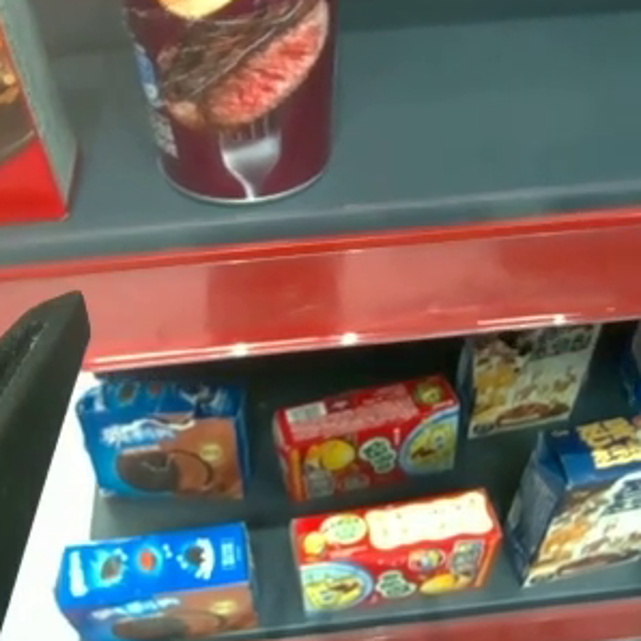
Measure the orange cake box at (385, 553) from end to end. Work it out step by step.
Actual span ~ 13.3 cm
Edges: (298, 567), (500, 535)
Span in the image = sqrt((500 - 298)**2 + (567 - 535)**2) = 205 px
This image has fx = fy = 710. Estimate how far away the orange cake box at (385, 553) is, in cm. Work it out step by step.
Distance = focal length * actual span / span in the image = 710 * 13.3 / 205 = 46.1 cm
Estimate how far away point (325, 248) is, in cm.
21.8
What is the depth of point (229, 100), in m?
0.202
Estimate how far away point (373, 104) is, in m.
0.262
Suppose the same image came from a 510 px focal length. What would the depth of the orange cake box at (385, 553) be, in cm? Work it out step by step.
Distance = focal length * actual span / span in the image = 510 * 13.3 / 205 = 33.1 cm
